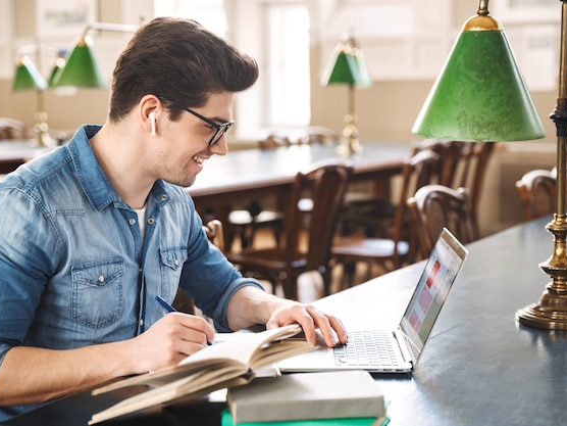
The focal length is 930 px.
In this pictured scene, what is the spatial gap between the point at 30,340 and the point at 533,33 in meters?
5.89

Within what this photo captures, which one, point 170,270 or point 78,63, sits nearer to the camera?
point 170,270

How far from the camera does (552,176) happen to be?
364 cm

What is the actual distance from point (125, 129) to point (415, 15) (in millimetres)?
5971

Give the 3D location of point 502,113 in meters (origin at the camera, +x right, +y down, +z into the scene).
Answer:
(0.38, -0.17, 1.60)

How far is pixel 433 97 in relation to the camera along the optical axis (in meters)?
1.67

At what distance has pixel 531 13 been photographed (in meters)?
6.81

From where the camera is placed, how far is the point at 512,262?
2545 mm

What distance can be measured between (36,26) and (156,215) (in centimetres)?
812

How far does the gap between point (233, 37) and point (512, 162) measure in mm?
2726

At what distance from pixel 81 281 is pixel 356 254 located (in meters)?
3.01

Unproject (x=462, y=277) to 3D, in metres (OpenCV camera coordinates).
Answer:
(0.45, 0.16, 2.34)

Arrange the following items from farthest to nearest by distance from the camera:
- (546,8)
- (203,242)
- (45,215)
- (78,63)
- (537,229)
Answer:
1. (546,8)
2. (78,63)
3. (537,229)
4. (203,242)
5. (45,215)

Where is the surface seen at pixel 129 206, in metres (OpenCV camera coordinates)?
(-0.28, -0.01, 1.70)

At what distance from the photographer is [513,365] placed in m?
1.58

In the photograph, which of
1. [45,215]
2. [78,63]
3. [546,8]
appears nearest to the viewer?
[45,215]

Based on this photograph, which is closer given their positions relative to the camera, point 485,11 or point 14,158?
point 485,11

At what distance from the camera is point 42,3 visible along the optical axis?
365 inches

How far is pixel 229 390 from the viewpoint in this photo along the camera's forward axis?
1288mm

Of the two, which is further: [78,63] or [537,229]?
[78,63]

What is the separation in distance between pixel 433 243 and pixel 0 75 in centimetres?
779

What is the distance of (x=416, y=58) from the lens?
740 cm

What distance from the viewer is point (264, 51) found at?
842cm
